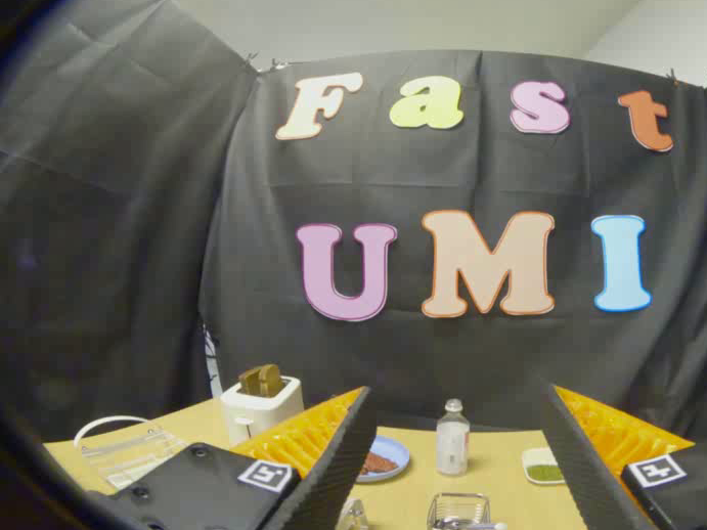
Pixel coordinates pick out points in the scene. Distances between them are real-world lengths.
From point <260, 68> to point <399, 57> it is 83.3cm.
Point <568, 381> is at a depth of 71.5cm.
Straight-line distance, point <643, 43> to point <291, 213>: 242.9cm.
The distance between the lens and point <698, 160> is 60.8cm.
